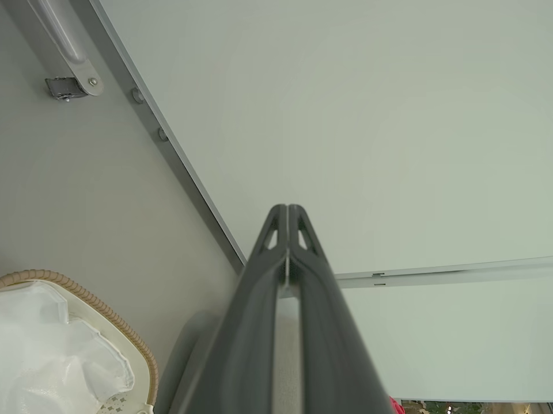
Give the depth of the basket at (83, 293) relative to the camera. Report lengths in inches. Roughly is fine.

Depth: 14 in.

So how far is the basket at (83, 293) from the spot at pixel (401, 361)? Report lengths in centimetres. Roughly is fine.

roughly 125 cm

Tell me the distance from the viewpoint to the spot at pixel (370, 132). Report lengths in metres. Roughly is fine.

0.59 m or so.

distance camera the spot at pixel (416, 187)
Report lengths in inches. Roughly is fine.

It's 26 in away.

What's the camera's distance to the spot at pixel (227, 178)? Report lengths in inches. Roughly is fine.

It's roughly 29 in from the lens.

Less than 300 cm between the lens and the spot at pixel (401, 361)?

Yes.

